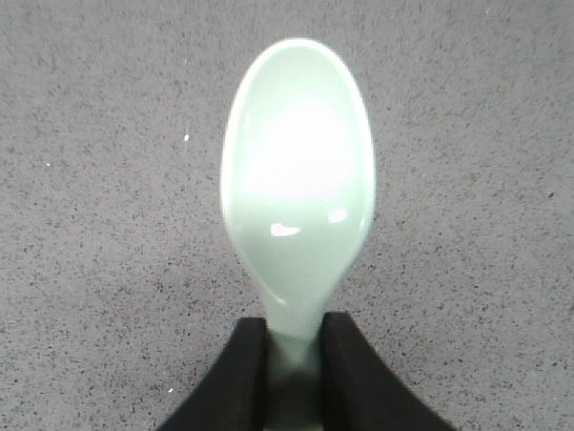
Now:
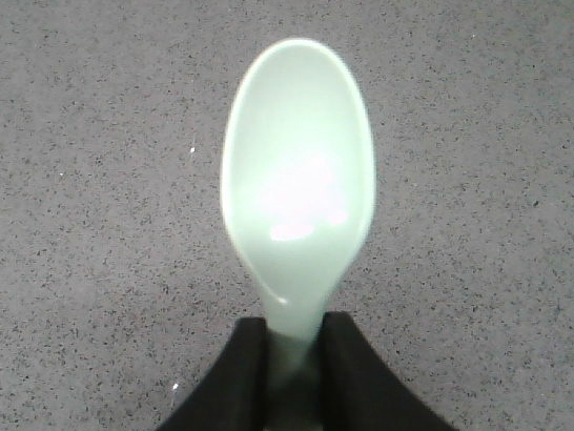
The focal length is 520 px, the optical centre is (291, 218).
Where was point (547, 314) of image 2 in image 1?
[560, 314]
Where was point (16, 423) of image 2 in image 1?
[5, 429]
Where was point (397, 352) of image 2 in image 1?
[403, 354]
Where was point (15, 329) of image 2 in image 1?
[2, 330]
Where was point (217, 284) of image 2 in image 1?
[213, 282]
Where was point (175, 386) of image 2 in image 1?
[170, 390]
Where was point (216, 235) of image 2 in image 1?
[212, 230]
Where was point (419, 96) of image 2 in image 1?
[429, 78]
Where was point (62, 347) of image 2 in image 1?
[52, 349]
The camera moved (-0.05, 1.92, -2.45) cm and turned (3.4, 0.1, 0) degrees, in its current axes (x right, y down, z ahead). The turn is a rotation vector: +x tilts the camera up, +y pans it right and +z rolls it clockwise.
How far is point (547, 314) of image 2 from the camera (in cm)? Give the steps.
In image 1: (560, 314)
Lens distortion: small
Corrected for the turn = (560, 314) rotated by (-3.4, -0.1, 0) degrees = (562, 346)
Disparity in y = 346 - 314 = 32 px
Pixels from centre = 346 - 218 = 128 px
Depth = (focal length * move down - pixels from centre * move ahead) / disparity = (520 * 1.92 - 128 * (-2.45)) / 32 = (998.4 - (-313.6)) / 32 = 1312 / 32 = 41.0 cm
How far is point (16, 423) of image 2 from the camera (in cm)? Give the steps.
In image 1: (5, 429)
Lens distortion: small
Corrected for the turn = (5, 429) rotated by (-3.4, -0.1, 0) degrees = (-4, 466)
Disparity in y = 466 - 423 = 43 px
Pixels from centre = 466 - 218 = 248 px
Depth = (focal length * move down - pixels from centre * move ahead) / disparity = (520 * 1.92 - 248 * (-2.45)) / 43 = (998.4 - (-607.6)) / 43 = 1606 / 43 = 37.3 cm
